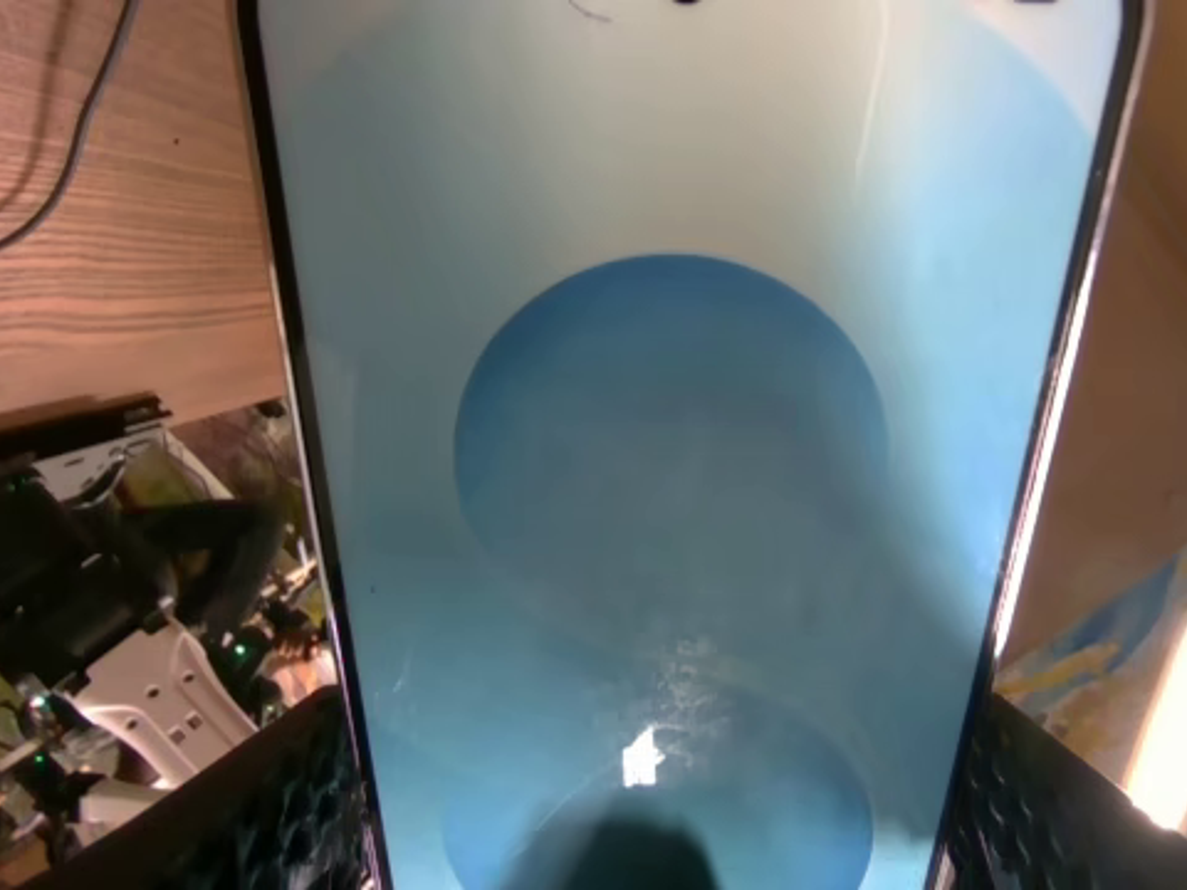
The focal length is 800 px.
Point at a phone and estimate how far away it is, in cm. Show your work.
Location: (683, 233)
Opposite edges: (302, 444), (1049, 444)
Apparent size = 1049 - 302 = 747 px
Physical size ≈ 7.2 cm
Depth = focal length * physical size / apparent size = 800 * 7.2 / 747 = 7.7 cm
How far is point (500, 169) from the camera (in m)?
0.069
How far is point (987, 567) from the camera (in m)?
0.081
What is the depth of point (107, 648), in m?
0.461
